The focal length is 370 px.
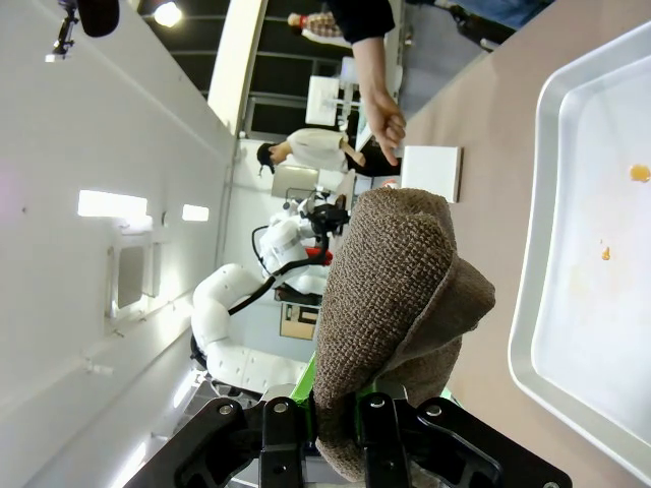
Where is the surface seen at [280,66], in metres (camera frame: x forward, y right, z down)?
(5.825, -0.777, -3.176)

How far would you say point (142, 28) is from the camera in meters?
2.298

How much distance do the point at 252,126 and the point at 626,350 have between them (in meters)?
6.276

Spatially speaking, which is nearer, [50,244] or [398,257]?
[398,257]

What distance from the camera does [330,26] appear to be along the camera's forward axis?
13.719 ft

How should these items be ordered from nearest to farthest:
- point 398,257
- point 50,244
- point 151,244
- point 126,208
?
1. point 398,257
2. point 50,244
3. point 126,208
4. point 151,244

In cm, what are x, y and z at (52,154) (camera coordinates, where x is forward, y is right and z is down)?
(165.3, -154.8, -55.3)

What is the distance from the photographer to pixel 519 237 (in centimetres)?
44.7

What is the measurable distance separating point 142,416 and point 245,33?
5.834m

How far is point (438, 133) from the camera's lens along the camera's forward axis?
2.628 feet

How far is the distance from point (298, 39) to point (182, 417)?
6190 millimetres

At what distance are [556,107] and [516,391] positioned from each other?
13.72 inches

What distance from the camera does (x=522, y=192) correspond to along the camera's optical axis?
0.446 m

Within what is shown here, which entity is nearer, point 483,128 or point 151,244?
point 483,128

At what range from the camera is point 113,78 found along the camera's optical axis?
211.7 centimetres

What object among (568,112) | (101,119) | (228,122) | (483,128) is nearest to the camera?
(568,112)

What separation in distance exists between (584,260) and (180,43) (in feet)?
22.210

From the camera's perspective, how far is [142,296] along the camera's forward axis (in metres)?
3.165

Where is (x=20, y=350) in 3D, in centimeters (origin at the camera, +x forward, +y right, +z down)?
(148.2, -166.1, 53.8)

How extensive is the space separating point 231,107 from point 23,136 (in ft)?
14.906

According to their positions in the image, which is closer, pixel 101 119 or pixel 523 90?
pixel 523 90

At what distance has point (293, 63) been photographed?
5832 millimetres

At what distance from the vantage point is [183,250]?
4210 mm
